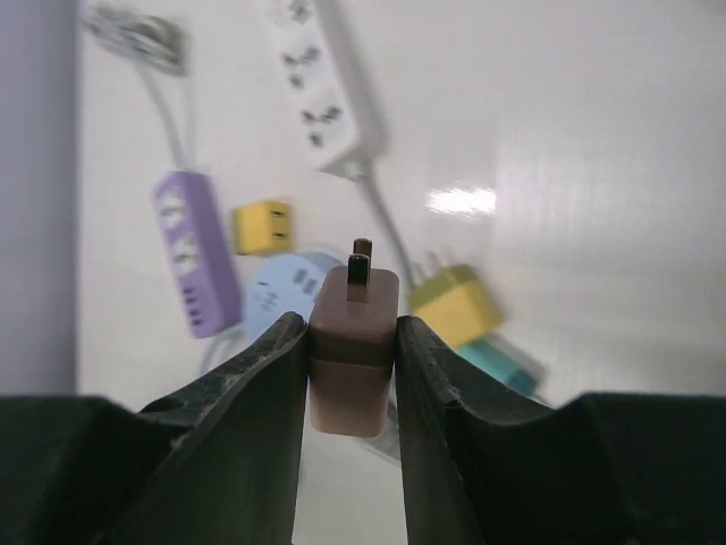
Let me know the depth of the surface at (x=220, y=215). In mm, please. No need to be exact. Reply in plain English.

The surface at (x=220, y=215) sits 428 mm from the camera.

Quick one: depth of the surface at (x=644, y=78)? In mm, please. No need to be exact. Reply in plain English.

The camera is separated from the surface at (x=644, y=78) by 227 mm.

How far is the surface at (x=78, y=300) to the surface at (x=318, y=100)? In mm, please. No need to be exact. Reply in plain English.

In the real scene, the surface at (x=78, y=300) and the surface at (x=318, y=100) are separated by 558 mm, point to point.

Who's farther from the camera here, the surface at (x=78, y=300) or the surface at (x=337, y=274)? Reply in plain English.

Of the two, the surface at (x=78, y=300) and the surface at (x=337, y=274), the farther is the surface at (x=78, y=300).

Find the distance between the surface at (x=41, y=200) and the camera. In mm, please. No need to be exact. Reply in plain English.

From where the picture was taken, the surface at (x=41, y=200) is about 621 mm away.

